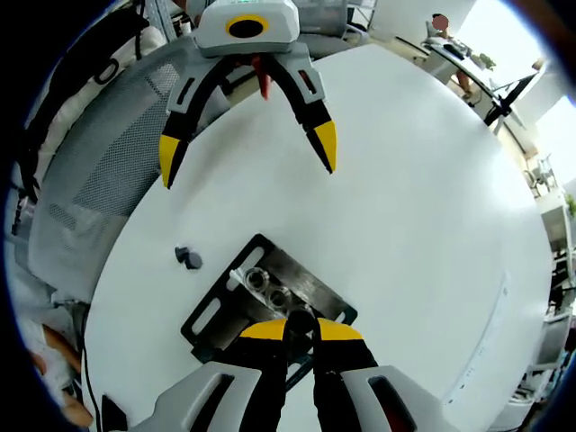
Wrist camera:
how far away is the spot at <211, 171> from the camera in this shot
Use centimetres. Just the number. 22.0
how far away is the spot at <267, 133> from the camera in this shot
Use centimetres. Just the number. 23.6
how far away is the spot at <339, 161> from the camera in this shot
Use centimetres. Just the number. 22.8
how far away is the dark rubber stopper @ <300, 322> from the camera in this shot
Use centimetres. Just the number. 11.7
